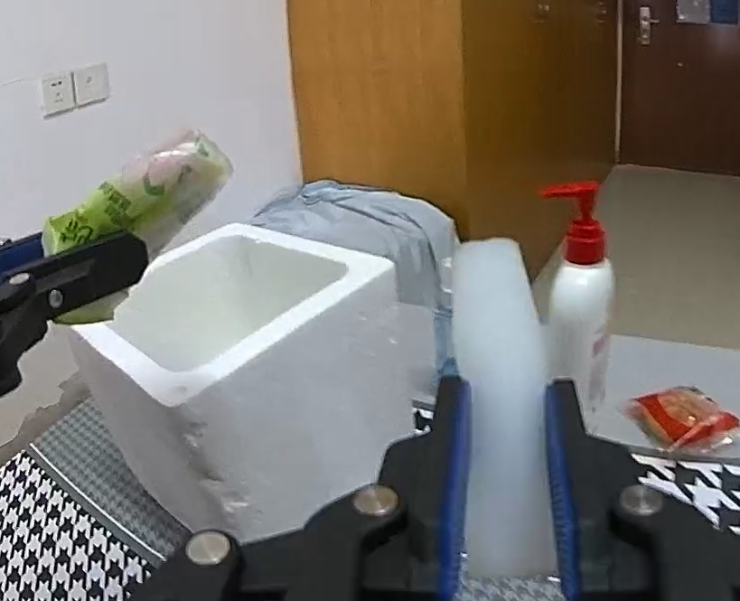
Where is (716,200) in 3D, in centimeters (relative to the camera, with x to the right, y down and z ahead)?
(197.9, -56.5, 270.0)

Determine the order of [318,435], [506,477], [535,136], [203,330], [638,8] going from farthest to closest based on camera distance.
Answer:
[638,8], [535,136], [203,330], [318,435], [506,477]

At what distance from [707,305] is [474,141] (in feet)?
3.719

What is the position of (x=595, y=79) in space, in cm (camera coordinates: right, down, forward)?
(119.8, -121.0, 267.0)

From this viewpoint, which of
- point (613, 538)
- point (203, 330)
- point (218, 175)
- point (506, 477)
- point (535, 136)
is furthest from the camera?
point (535, 136)

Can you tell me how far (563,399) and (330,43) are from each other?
5.255 ft

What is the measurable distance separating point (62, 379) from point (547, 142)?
1.875m

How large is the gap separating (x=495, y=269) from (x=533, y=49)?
6.248 feet

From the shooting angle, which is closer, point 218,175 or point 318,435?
point 218,175

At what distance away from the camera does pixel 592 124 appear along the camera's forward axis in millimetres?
2723

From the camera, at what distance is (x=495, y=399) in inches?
4.81

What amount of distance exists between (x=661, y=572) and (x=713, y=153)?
152.73 inches

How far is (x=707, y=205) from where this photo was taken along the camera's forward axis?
2.663m

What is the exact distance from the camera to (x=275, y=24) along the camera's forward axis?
4.956 feet

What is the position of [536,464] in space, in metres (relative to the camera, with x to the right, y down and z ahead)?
(0.034, 0.036, 0.111)

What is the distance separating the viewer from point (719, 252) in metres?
2.158

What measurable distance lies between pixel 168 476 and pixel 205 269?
0.172m

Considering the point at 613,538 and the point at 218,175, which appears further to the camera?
the point at 218,175

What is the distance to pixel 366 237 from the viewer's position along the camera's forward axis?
1419 mm

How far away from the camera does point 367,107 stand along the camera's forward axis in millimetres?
1535

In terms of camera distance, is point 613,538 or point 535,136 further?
point 535,136

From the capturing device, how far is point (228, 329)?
1.493 feet

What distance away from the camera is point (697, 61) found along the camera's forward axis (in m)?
2.871
